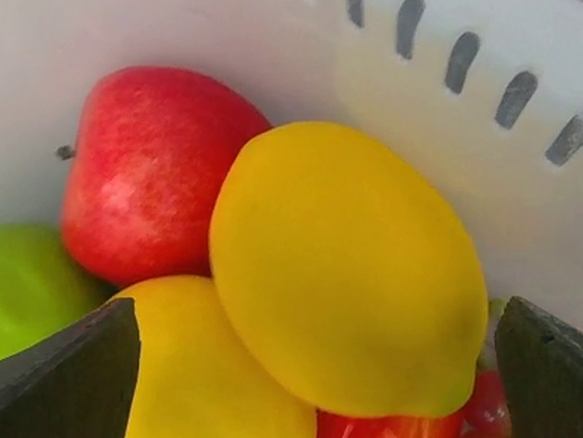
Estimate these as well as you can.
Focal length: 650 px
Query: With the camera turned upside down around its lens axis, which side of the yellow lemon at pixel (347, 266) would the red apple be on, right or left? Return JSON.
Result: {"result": "right"}
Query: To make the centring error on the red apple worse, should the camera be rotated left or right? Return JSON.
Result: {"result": "right"}
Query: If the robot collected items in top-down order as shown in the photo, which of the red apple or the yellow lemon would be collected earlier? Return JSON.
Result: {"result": "the red apple"}
